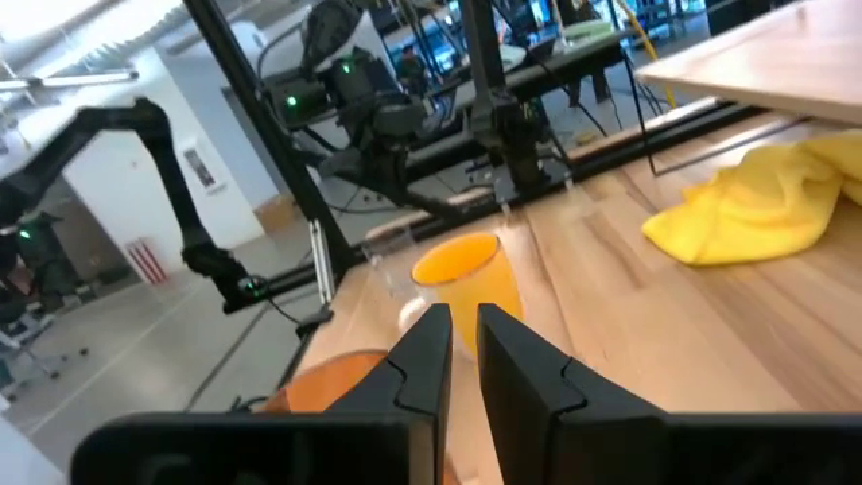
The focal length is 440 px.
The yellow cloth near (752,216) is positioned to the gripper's right.
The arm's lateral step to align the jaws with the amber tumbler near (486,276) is 3.8 centimeters right.
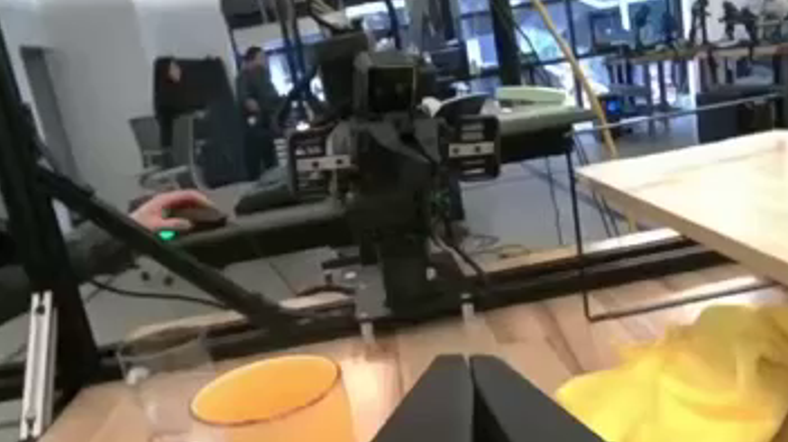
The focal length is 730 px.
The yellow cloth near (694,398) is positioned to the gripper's right.
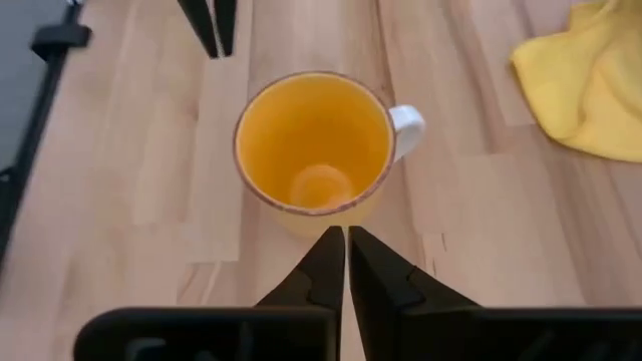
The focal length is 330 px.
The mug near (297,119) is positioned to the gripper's left.
